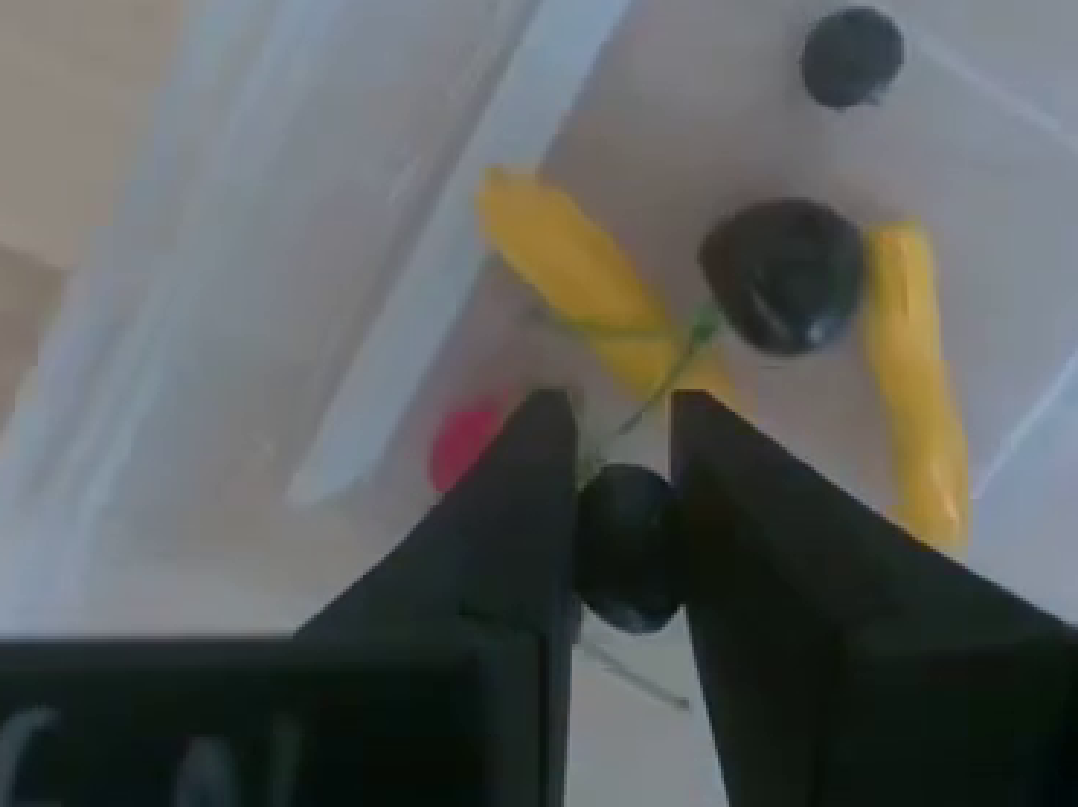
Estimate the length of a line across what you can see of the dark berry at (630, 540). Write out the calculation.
Actual size ~ 1.7 cm
Opposite edges: (630, 465), (630, 631)
Apparent size = 631 - 465 = 166 px
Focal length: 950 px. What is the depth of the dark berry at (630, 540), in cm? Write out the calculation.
Distance = focal length * actual size / apparent size = 950 * 1.7 / 166 = 9.7 cm
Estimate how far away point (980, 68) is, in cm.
15.4
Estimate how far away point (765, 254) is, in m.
0.142
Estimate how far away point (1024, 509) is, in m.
0.178
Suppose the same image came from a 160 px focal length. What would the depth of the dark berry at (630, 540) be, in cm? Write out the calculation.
Distance = focal length * actual size / apparent size = 160 * 1.7 / 166 = 1.6 cm
